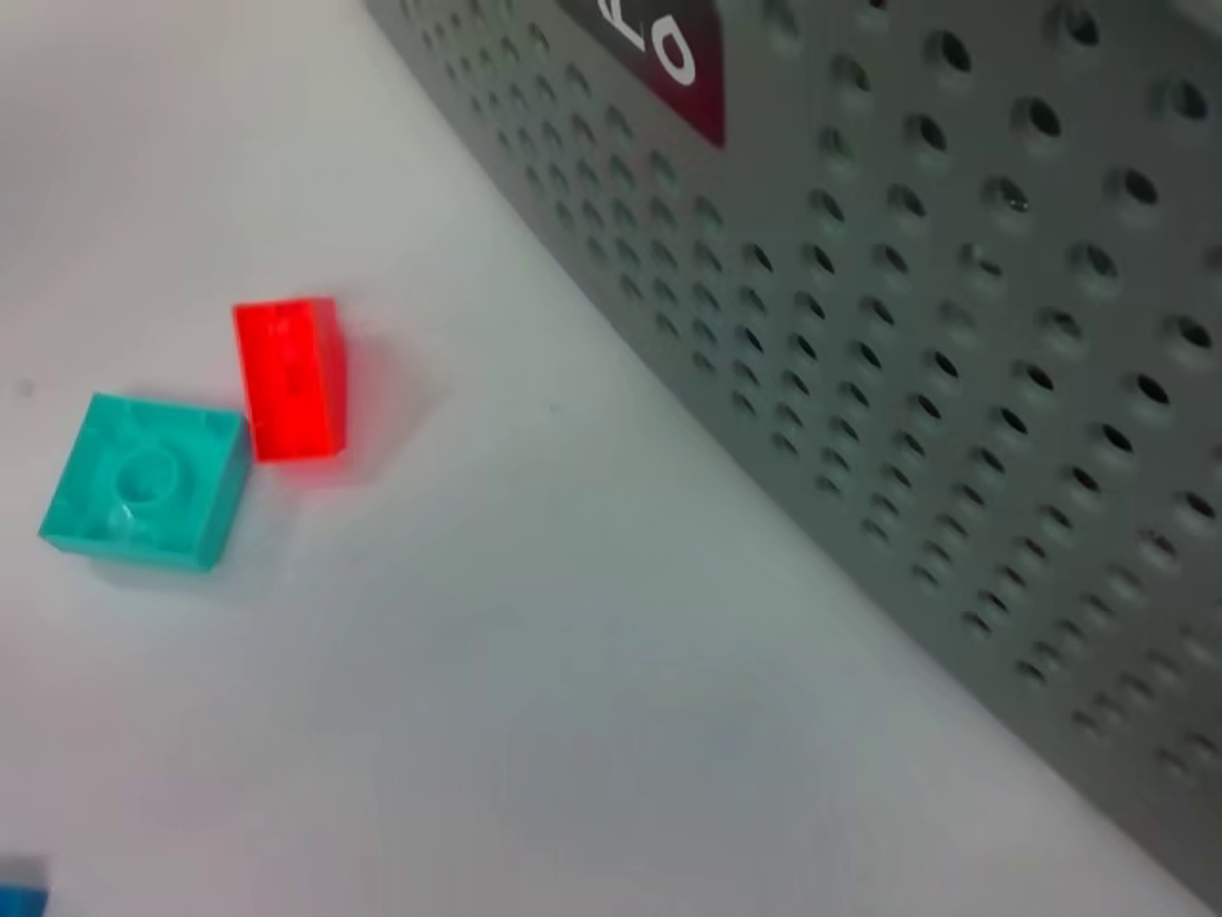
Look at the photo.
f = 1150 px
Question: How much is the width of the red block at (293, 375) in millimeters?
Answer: 21 mm.

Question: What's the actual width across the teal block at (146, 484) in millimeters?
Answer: 33 mm.

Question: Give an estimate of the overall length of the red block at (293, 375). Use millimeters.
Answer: 31 mm.

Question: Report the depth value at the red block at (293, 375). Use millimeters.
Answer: 226 mm.

